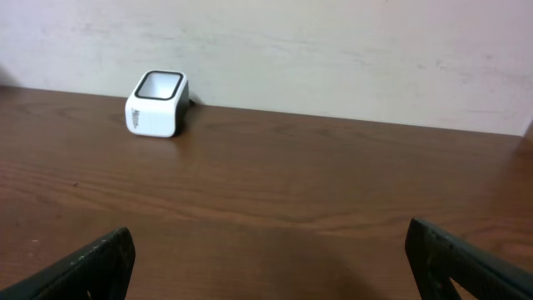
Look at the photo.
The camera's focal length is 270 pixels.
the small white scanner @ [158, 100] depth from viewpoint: 46 centimeters.
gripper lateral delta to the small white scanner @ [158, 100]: 18 centimeters left.
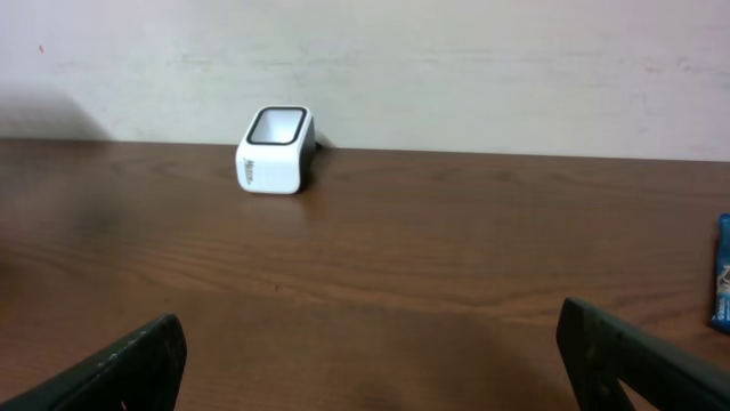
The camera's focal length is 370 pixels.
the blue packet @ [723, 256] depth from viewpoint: 36 centimeters.
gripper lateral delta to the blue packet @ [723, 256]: 35 centimeters right.
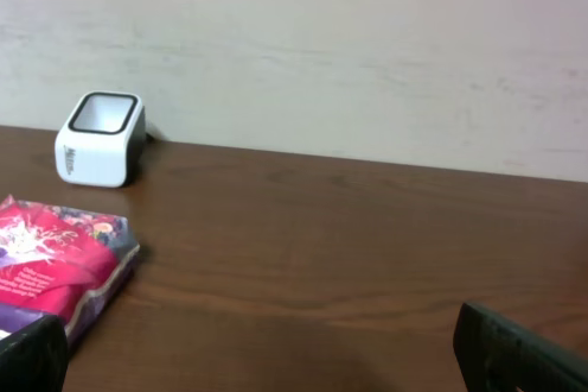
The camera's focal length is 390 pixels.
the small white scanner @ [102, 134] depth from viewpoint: 46 centimeters.
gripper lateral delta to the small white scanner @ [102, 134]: 18 centimeters left.
